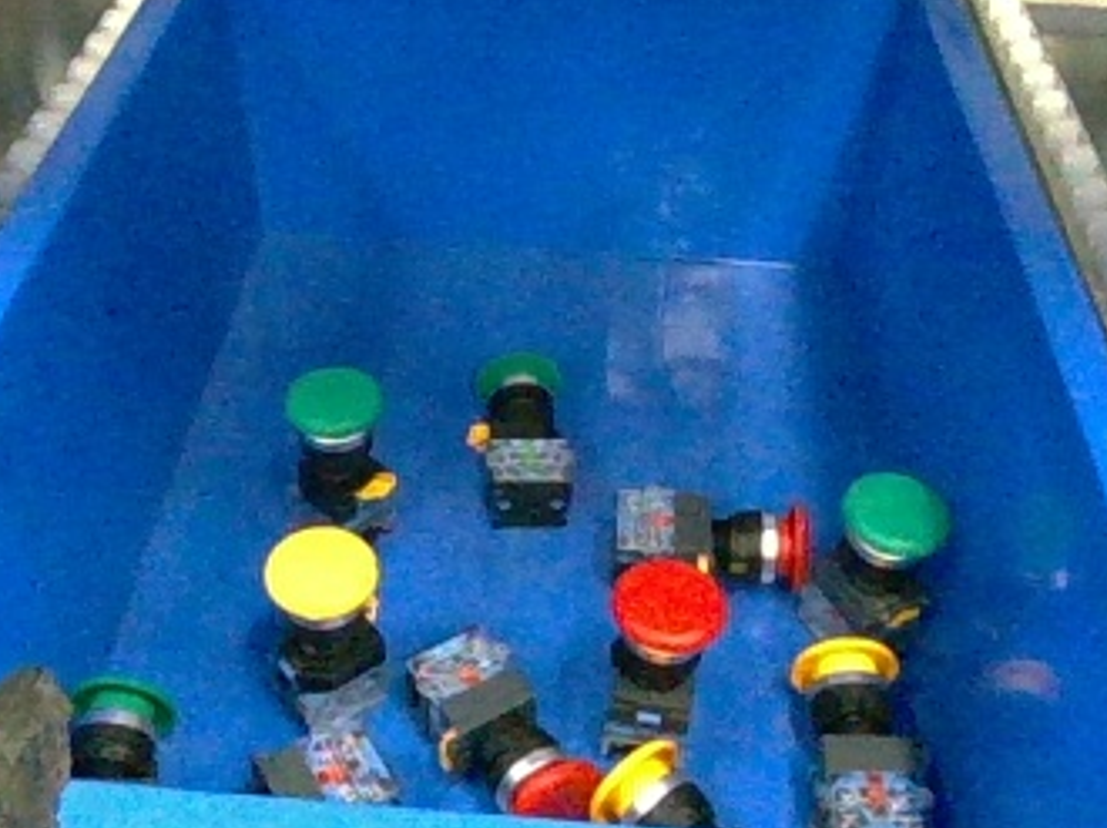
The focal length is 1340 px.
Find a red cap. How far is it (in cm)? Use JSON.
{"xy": [669, 605], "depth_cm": 46.3}
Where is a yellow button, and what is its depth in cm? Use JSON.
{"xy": [320, 571], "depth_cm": 46.8}
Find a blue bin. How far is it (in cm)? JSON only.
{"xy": [722, 179], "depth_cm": 69.6}
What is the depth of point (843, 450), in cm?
61.2
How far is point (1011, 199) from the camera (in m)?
0.481
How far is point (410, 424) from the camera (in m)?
0.625
